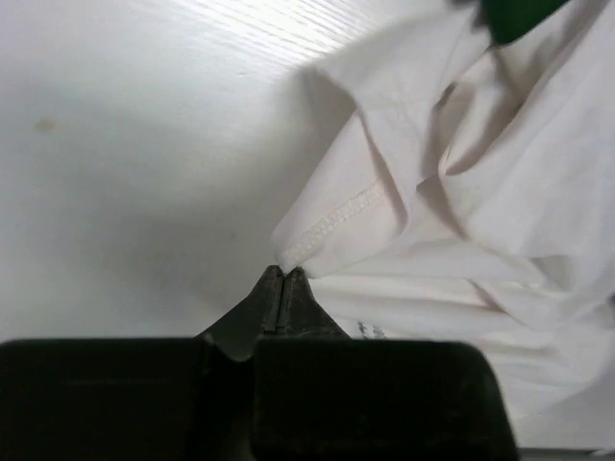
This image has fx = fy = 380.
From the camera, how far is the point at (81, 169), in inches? 7.7
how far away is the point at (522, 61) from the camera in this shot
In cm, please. 19.0
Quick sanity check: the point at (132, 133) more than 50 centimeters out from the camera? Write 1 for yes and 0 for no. 0
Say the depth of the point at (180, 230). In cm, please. 22.1
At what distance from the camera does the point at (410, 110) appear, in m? 0.186
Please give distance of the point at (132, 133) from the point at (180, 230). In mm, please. 59
